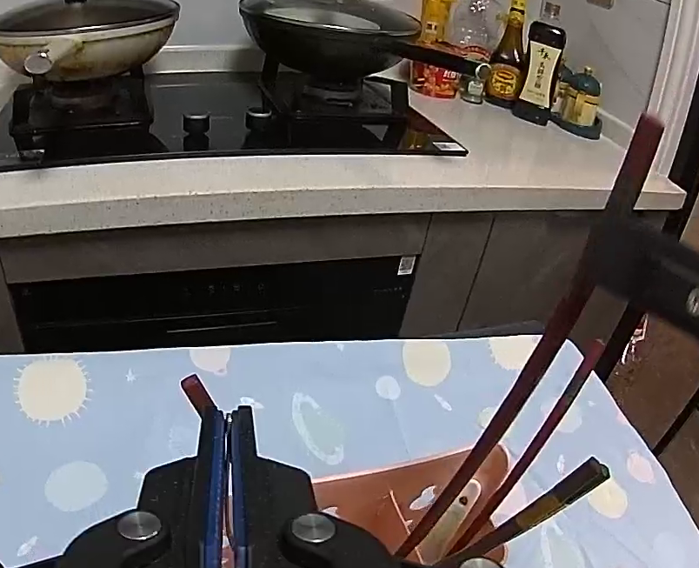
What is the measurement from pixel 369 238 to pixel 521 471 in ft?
1.66

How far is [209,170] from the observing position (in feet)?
2.16

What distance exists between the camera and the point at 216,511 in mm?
84

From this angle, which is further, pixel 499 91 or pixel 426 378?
pixel 499 91

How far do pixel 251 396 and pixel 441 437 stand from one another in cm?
16.9

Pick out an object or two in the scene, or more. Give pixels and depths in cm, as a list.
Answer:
- soft blue cloth (53, 457): 34.7 cm
- black stove (218, 135): 74.2 cm
- speckled white counter (227, 196): 61.9 cm

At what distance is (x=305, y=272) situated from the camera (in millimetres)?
749

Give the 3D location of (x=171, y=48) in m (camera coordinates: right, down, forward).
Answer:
(-0.352, -0.498, 0.998)

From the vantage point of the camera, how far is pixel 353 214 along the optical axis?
71.3cm

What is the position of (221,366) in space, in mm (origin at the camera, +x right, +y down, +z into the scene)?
(-107, 70, 438)

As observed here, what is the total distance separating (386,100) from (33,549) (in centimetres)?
88.0

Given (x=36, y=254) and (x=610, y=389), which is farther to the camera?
(x=610, y=389)

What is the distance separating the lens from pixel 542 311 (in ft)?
3.30

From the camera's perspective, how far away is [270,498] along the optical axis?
0.297ft

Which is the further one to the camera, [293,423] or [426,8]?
[426,8]

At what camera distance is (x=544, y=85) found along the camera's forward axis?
104.5 centimetres

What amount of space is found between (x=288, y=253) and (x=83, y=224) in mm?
270

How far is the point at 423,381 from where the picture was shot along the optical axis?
1.623ft
